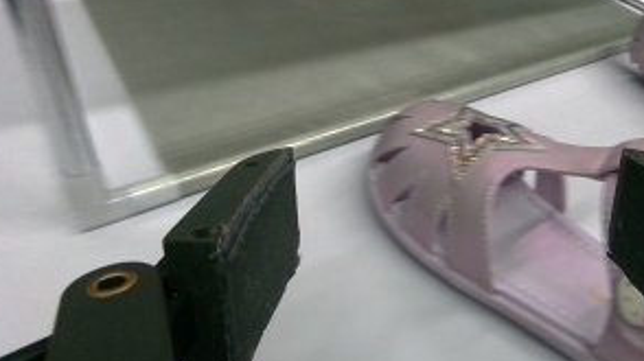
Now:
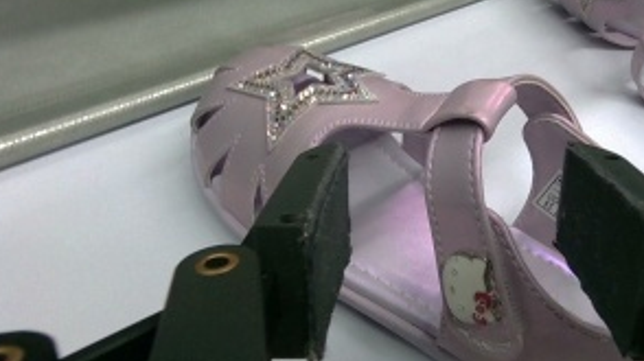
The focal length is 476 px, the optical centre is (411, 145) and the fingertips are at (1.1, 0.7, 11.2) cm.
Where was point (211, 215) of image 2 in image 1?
[385, 235]
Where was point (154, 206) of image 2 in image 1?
[336, 225]
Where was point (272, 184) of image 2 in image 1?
[460, 211]
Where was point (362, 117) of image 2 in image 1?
[537, 161]
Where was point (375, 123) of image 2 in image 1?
[548, 167]
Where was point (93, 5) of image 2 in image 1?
[259, 57]
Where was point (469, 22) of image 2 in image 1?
[566, 88]
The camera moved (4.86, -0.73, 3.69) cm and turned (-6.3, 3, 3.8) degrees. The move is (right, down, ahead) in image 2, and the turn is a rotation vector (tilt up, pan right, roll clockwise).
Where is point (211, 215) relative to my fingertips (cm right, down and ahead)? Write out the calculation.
In image 1: (385, 235)
Lens distortion: small
Without the rotation = (385, 235) rotated by (6.3, -3, -3.8) degrees = (365, 184)
Shift in x = 365 - 211 = 154 px
Pixels from centre = 365 - 411 = -46 px
Depth = (focal length * move right - pixels from centre * move ahead) / shift = (476 * 4.86 - (-46) * 3.69) / 154 = (2313.36 - (-169.74)) / 154 = 2483.1 / 154 = 16.1 cm
Right of the camera = (x - centre x) * depth / focal length = (211 - 411) * 16.1 / 476 = -6.8 cm
Down from the camera = (y - centre y) * depth / focal length = (215 - 145) * 16.1 / 476 = 2.4 cm
From the fingertips = (right, down, depth) - fingertips = (-6.8, 2.4, 16.1) - (1.1, 0.7, 11.2) = (-7.9, 1.7, 4.9) cm
Is that point where the fingertips would close? no
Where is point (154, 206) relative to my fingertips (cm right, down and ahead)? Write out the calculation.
In image 1: (336, 225)
Lens distortion: small
Without the rotation = (336, 225) rotated by (6.3, -3, -3.8) degrees = (315, 178)
Shift in x = 315 - 154 = 161 px
Pixels from centre = 315 - 411 = -96 px
Depth = (focal length * move right - pixels from centre * move ahead) / shift = (476 * 4.86 - (-96) * 3.69) / 161 = (2313.36 - (-354.24)) / 161 = 2667.6 / 161 = 16.6 cm
Right of the camera = (x - centre x) * depth / focal length = (154 - 411) * 16.6 / 476 = -9.0 cm
Down from the camera = (y - centre y) * depth / focal length = (206 - 145) * 16.6 / 476 = 2.1 cm
From the fingertips = (right, down, depth) - fingertips = (-9.0, 2.1, 16.6) - (1.1, 0.7, 11.2) = (-10.1, 1.4, 5.4) cm
Is that point where the fingertips would close? no
